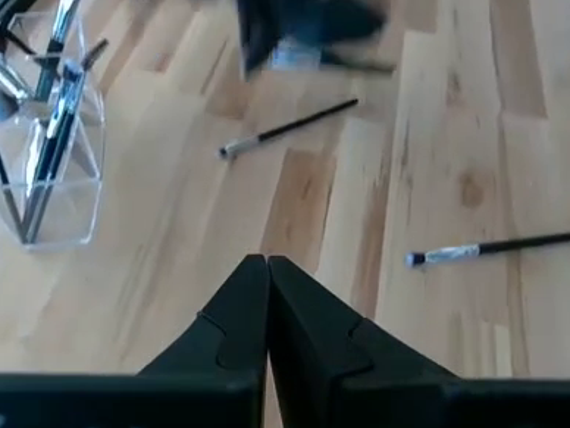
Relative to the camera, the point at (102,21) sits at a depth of 0.499 m.
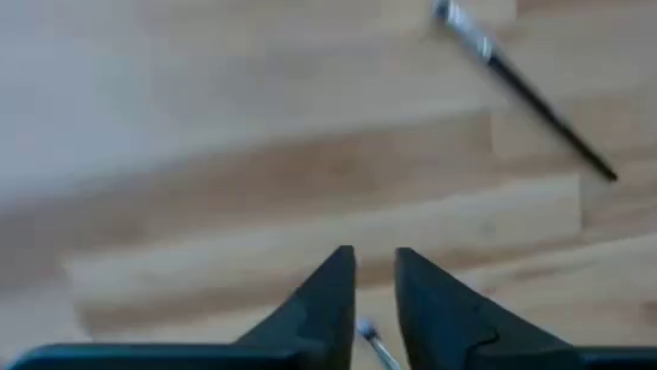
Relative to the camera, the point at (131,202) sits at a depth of 0.205 m.
